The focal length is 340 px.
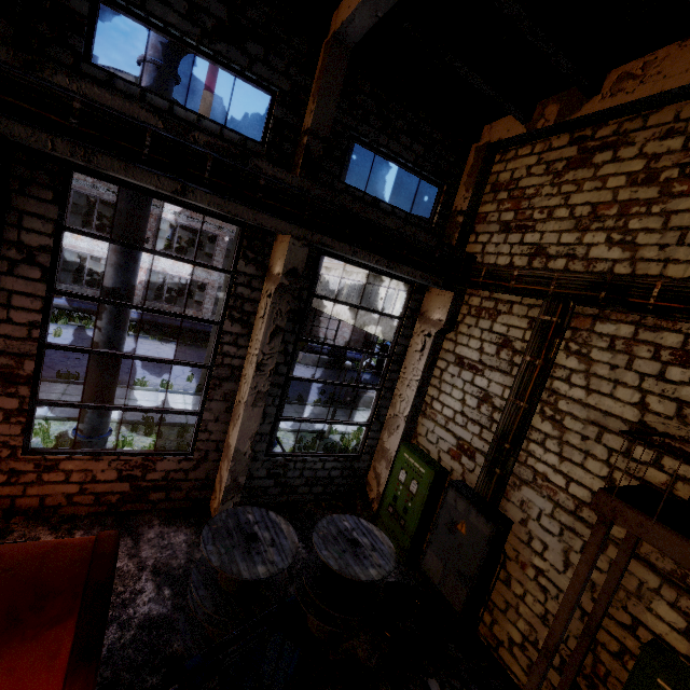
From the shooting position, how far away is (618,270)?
5879 millimetres

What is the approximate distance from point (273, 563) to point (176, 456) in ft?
11.4

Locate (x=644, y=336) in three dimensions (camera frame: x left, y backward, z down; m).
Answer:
(-4.70, -5.42, -0.13)

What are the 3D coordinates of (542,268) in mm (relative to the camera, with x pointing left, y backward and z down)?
(-4034, -7035, -1550)

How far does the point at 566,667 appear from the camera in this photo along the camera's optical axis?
211 inches

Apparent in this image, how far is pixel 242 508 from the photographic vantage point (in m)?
6.32

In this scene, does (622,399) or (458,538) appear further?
(458,538)

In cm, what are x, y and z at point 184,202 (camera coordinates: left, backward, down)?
(293, -631, -261)

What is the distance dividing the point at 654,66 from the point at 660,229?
2663 millimetres

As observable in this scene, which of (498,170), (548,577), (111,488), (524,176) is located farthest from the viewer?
(498,170)

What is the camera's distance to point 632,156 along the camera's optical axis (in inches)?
236

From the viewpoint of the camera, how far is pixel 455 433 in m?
8.20

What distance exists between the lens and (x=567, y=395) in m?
6.23

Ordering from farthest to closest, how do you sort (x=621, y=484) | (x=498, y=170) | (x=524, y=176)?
(x=498, y=170)
(x=524, y=176)
(x=621, y=484)

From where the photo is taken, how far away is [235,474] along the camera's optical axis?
24.0 ft

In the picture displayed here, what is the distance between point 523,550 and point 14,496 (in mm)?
9433

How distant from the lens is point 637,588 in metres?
4.98

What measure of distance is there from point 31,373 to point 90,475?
2.28m

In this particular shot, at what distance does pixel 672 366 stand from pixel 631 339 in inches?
26.0

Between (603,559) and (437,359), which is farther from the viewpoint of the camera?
(437,359)

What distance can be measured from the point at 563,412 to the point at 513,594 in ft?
11.6

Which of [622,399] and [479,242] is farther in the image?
[479,242]

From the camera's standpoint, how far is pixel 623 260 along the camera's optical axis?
19.1 ft
